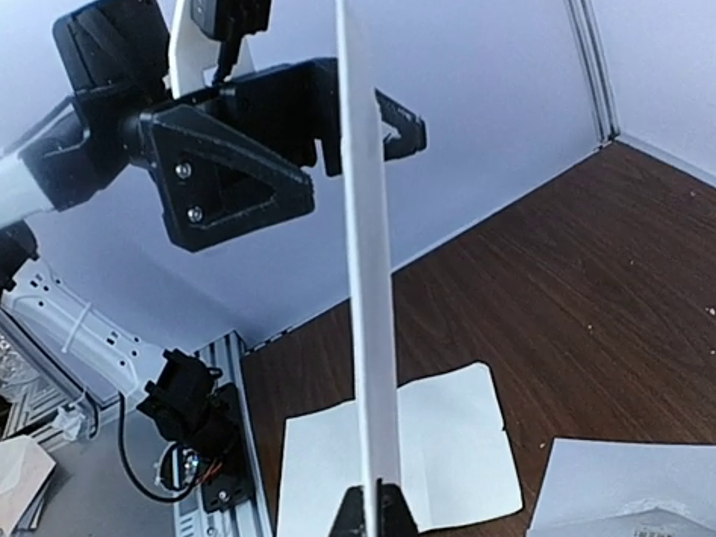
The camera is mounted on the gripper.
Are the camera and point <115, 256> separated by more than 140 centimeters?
No

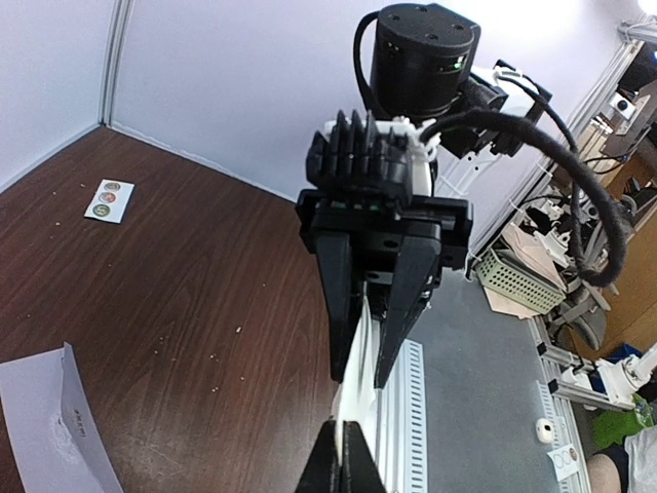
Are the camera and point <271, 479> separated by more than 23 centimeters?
Yes

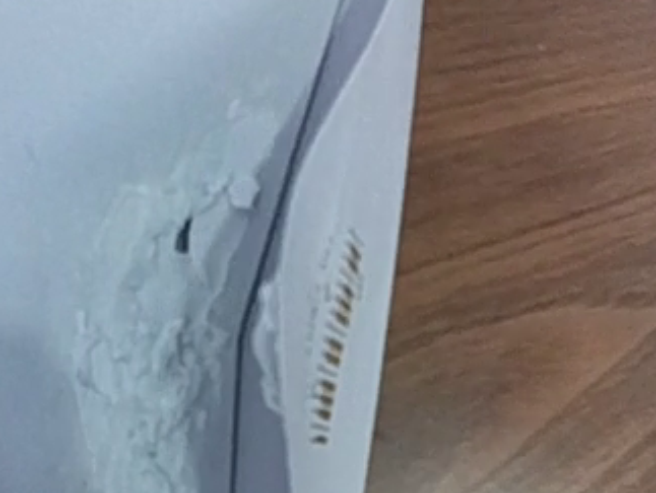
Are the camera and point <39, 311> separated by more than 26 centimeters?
No

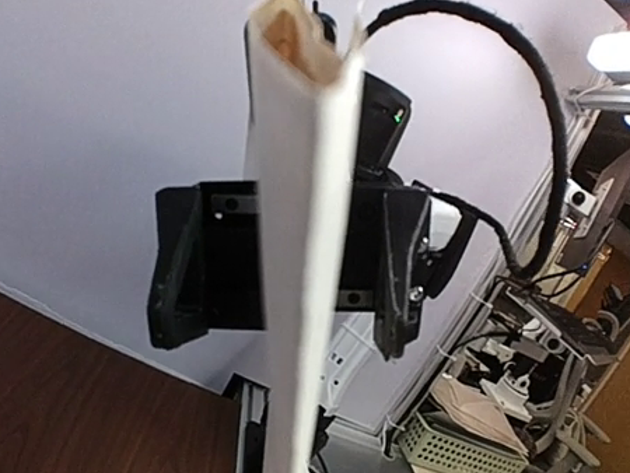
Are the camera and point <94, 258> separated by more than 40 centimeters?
Yes

